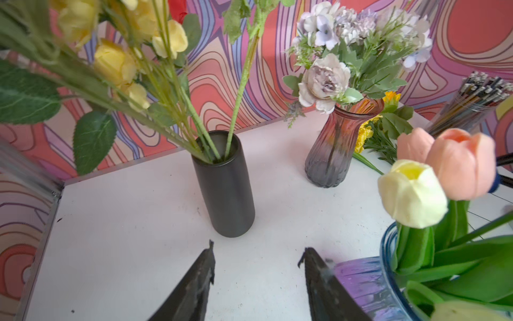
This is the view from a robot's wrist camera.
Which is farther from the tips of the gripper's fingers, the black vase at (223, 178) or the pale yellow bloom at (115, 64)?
The pale yellow bloom.
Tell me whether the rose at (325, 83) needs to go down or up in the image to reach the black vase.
Down.
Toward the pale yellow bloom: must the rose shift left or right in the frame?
Left.
